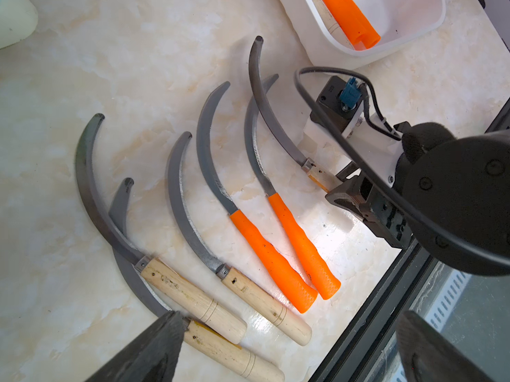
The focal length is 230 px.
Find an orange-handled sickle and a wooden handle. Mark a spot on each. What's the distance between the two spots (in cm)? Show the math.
Orange-handled sickle: pixel (301, 294), depth ≈ 28.5 cm
Wooden handle: pixel (158, 274), depth ≈ 23.9 cm
Gap across the image ≈ 15.5 cm
Depth gap = 28.5 − 23.9 = 4.6 cm
Total distance = √(gap across the image² + depth gap²) = √(15.5² + 4.6²) = 16.2 cm
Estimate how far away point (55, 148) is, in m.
0.241
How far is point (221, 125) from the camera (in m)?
0.299
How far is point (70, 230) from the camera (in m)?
0.236
